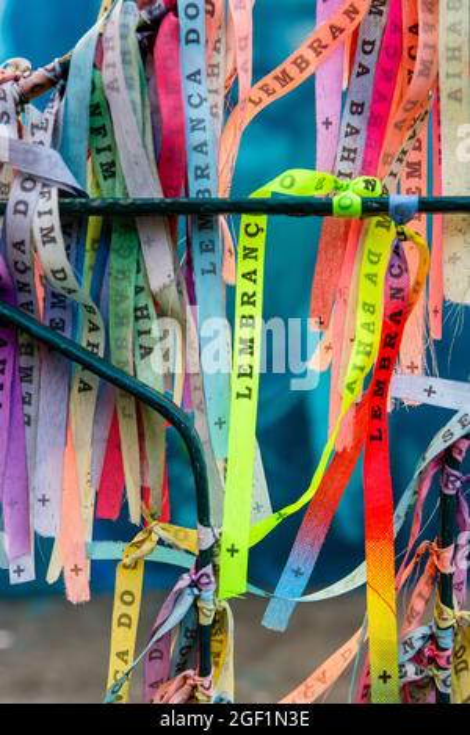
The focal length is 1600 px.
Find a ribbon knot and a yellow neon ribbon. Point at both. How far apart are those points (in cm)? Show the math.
Ribbon knot: at (185, 690), depth ~ 66.1 cm
Yellow neon ribbon: at (251, 361), depth ~ 65.2 cm
Difference across the image ~ 13.8 cm
Depth difference = 66.1 - 65.2 = 0.9 cm
Straight-line distance = sqrt(difference across the image**2 + depth difference**2) = sqrt(13.8**2 + 0.9**2) = 13.8 cm
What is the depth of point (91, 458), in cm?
67.2
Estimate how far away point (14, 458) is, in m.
0.666
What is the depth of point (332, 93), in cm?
66.2
